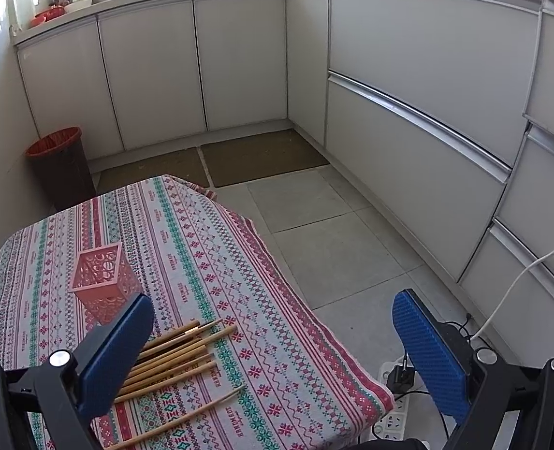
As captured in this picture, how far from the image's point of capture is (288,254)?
85.5 cm

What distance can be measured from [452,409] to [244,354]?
0.33 metres

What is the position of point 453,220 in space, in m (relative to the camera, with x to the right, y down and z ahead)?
(0.411, -0.008, 0.610)

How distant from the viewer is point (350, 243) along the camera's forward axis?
2.886 ft

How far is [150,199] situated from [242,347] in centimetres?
40.8

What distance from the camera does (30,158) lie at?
2.676ft

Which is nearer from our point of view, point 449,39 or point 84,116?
point 449,39

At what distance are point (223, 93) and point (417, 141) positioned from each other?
2.997 ft

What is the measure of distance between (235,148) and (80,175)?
71.1 cm

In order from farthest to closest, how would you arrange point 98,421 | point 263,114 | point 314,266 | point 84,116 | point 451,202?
point 263,114
point 84,116
point 314,266
point 451,202
point 98,421

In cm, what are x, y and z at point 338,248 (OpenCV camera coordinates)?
(18.0, 6.9, 86.9)

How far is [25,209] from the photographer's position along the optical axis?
0.83 metres

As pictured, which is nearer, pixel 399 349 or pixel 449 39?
pixel 449 39

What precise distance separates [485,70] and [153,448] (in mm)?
777

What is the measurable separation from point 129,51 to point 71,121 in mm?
402

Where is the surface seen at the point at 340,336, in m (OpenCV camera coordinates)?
(0.147, 0.261, 0.652)

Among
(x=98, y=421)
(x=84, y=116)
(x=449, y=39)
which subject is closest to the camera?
(x=98, y=421)

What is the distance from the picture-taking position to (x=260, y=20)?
41.99 inches

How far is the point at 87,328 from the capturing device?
379 mm

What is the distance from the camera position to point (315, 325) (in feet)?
1.36

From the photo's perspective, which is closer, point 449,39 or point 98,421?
point 98,421

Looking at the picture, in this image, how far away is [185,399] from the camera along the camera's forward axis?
0.31 metres

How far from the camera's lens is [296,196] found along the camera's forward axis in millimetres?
1067
